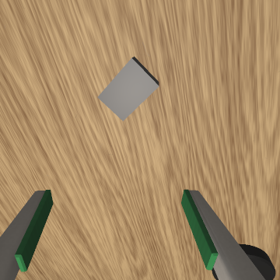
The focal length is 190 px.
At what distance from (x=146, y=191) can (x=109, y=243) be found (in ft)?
0.482

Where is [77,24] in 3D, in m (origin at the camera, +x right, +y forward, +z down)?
(-0.066, 0.199, -0.121)

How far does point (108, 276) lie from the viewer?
1.318 feet

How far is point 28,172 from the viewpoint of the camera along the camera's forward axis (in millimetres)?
295

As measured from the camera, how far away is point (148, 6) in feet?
0.621

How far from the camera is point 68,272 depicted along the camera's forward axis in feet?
1.354

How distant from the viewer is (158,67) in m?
0.213

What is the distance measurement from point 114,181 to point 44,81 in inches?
6.59

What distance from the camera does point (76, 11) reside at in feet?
0.636

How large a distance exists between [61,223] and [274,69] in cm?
38.1

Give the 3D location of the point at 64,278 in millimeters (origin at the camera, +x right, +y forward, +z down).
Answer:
(-172, 424, 313)

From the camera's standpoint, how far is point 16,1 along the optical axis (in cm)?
19.3

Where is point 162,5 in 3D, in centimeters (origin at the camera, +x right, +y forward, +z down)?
(2.0, 18.8, -12.8)

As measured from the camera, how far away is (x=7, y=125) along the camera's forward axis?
26.0cm

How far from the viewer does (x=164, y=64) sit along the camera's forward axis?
0.695ft
